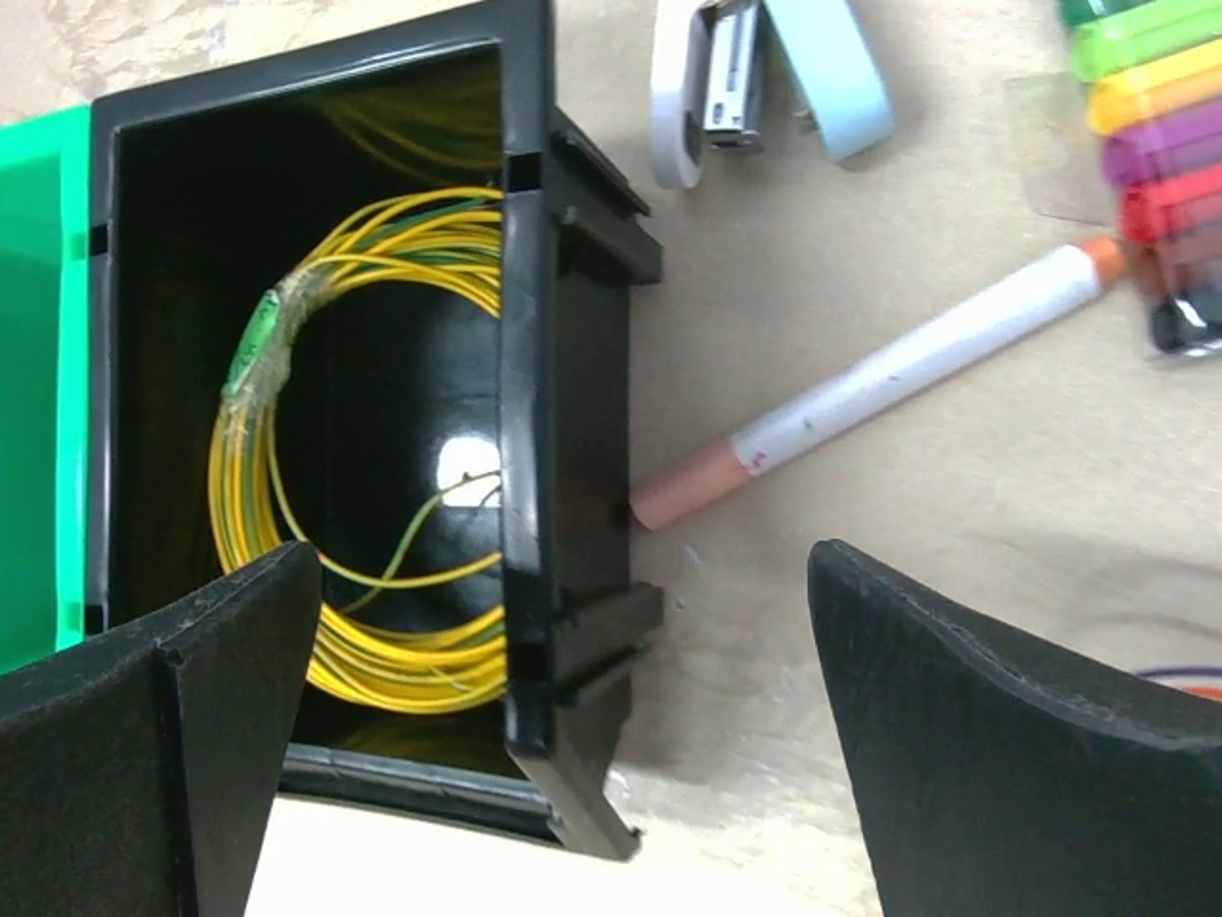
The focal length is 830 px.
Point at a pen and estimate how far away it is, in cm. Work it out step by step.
Position in the image: (1075, 272)
Opposite edges: (634, 511), (1121, 249)
Size in pixels = √((1121 - 634)² + (511 - 249)²) = 553 px
Actual size ≈ 12.3 cm
Depth = focal length · actual size / size in pixels = 830 · 12.3 / 553 = 18.5 cm
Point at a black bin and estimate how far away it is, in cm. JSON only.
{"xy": [231, 163], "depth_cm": 20.1}
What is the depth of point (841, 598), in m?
0.134
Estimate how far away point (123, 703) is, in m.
0.085
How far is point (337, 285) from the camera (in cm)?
22.0
